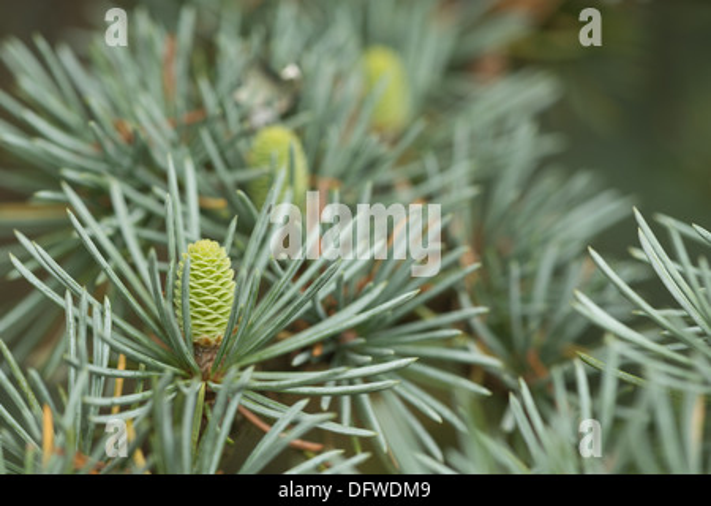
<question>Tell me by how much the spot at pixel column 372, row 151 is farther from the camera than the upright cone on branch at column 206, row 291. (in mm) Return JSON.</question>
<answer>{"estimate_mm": 53}</answer>
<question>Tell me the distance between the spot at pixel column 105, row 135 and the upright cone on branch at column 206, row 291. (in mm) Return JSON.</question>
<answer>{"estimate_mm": 52}</answer>
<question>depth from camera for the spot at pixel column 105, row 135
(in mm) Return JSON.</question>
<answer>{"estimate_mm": 203}</answer>
